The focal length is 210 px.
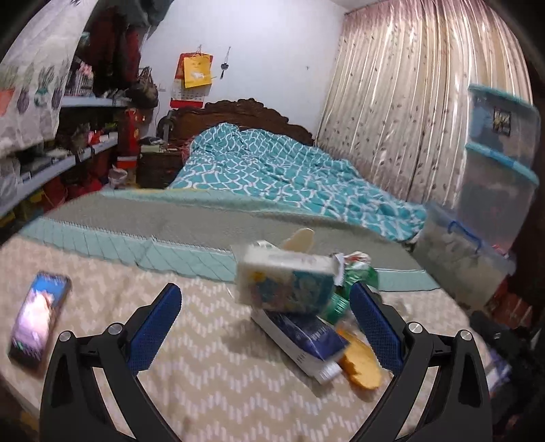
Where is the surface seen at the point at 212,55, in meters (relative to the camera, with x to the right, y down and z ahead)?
(-0.593, -1.912, 1.651)

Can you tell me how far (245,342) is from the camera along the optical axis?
0.756ft

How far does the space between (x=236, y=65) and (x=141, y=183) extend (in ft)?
5.381

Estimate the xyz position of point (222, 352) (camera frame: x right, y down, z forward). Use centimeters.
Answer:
(-5.1, 14.4, 21.0)

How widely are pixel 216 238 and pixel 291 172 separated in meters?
1.048

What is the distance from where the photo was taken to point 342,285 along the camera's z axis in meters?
0.302

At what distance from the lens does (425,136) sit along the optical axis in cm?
109.2

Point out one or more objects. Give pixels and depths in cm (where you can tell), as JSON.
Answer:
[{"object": "bread slice", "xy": [360, 366], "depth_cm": 20.0}, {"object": "carton", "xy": [284, 280], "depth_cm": 20.4}, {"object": "dark blue box", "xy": [306, 343], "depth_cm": 19.7}, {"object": "phone", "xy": [39, 318]}]

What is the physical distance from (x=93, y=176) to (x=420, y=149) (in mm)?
2605

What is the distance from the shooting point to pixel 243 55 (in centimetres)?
174.9

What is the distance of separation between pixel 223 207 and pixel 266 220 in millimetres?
136

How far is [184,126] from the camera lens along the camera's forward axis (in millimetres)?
1930

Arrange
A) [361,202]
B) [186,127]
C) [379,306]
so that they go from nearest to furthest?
[379,306]
[361,202]
[186,127]

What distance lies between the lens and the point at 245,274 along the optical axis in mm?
206

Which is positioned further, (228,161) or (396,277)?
(228,161)

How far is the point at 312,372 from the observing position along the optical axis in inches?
7.52

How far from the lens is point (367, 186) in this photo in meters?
1.296

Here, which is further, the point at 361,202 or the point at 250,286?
the point at 361,202
